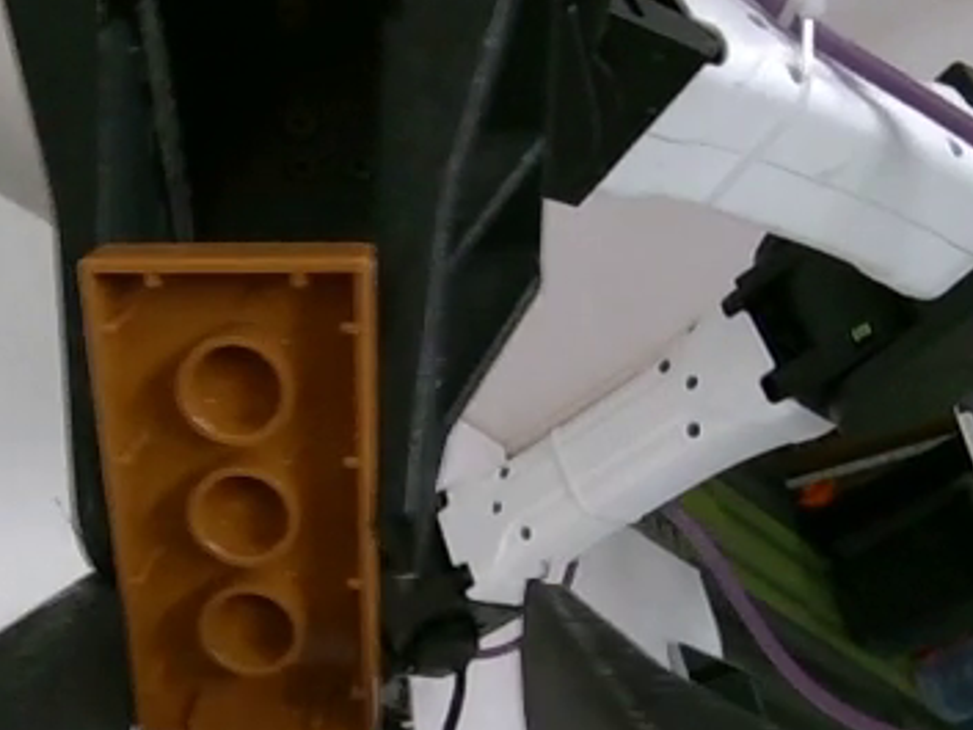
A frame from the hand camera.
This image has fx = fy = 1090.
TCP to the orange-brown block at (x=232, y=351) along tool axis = 8 mm
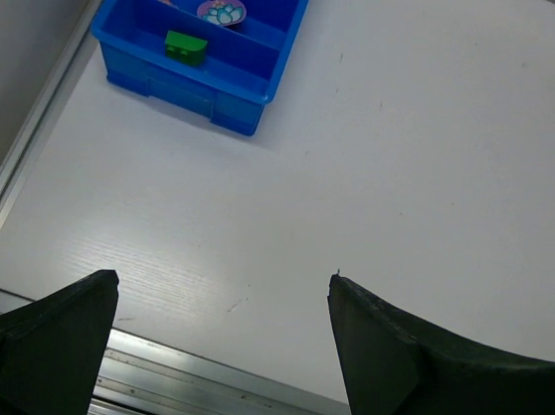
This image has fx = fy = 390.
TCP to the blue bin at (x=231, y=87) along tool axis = 289 mm
